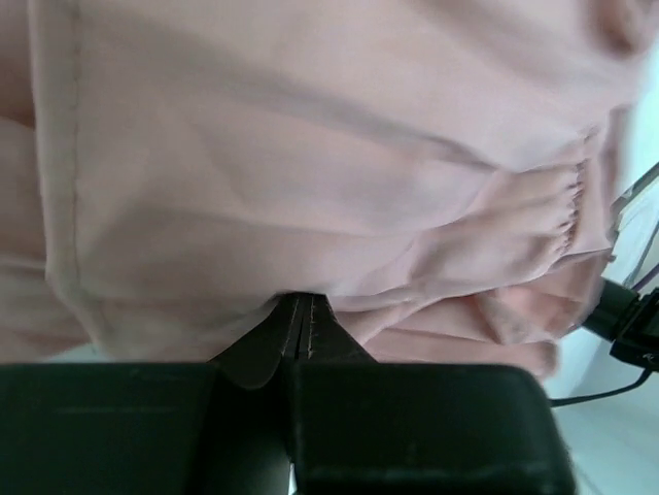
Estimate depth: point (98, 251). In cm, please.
10.5
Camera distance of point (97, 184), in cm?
9.9
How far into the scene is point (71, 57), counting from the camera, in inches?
3.3
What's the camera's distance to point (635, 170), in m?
0.448
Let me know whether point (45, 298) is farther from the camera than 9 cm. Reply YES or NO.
YES
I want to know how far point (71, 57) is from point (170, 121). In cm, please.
2.3
